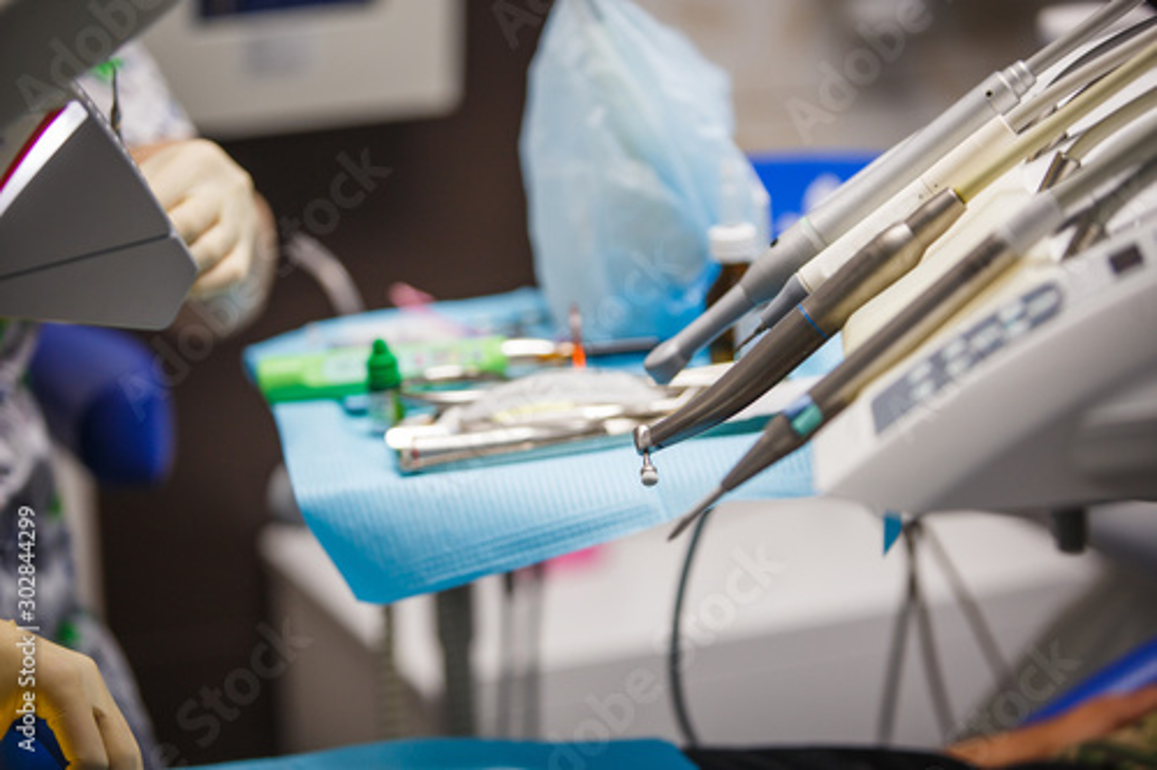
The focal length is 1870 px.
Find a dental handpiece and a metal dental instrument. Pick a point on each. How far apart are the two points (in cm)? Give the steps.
Dental handpiece: at (873, 359), depth: about 56.1 cm
Metal dental instrument: at (808, 324), depth: about 59.1 cm
Offset in the image plane: about 1.9 cm
Depth offset = 59.1 - 56.1 = 3.0 cm
Distance = sqrt(offset in the image plane^2 + depth offset^2) = sqrt(1.9^2 + 3.0^2) = 3.6 cm
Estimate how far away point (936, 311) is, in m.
0.557
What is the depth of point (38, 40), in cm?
56.0
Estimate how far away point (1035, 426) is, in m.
0.527
